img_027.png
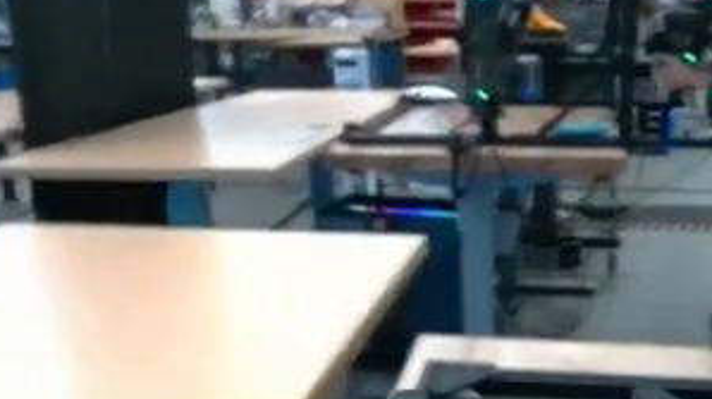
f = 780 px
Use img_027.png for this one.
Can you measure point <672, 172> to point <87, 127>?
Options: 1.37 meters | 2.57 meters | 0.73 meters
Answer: 2.57 meters
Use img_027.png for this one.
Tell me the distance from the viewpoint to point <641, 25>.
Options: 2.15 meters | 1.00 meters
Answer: 2.15 meters
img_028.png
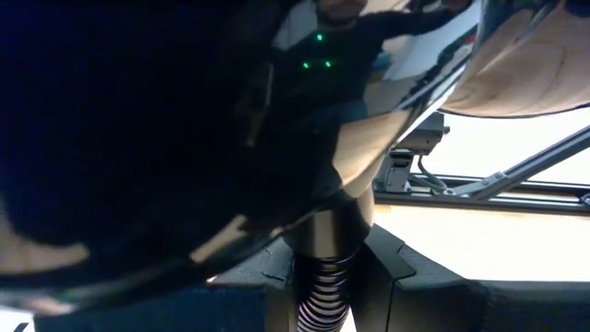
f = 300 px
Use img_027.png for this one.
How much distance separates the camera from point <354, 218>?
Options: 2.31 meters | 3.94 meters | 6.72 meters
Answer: 2.31 meters
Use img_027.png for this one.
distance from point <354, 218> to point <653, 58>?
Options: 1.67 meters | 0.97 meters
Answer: 0.97 meters
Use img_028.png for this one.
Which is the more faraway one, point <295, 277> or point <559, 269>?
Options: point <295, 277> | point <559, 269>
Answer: point <559, 269>
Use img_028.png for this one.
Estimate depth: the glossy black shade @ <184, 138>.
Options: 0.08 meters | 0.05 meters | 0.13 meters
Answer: 0.05 meters
